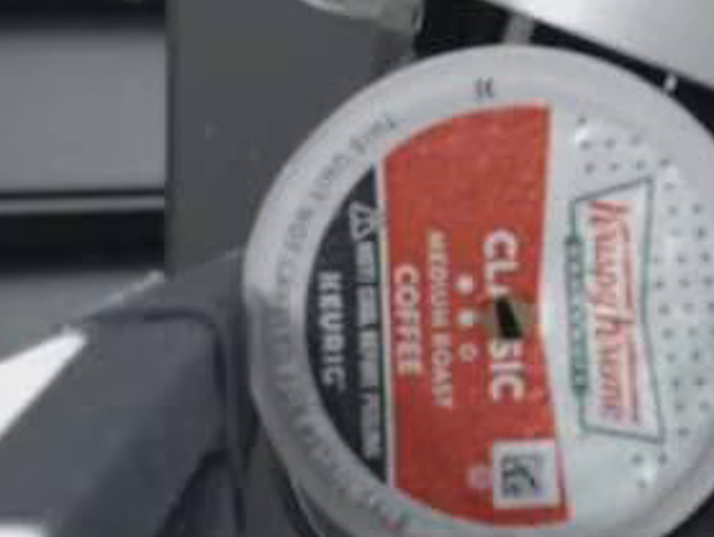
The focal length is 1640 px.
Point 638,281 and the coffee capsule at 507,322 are 0.010 meters apart.
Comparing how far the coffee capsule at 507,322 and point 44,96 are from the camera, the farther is point 44,96.
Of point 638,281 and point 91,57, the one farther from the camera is point 91,57.
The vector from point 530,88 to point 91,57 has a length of 0.636 meters.
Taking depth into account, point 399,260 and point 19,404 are 0.038 meters apart.
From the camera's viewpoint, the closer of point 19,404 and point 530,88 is point 19,404.
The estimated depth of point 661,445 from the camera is 0.117 meters.
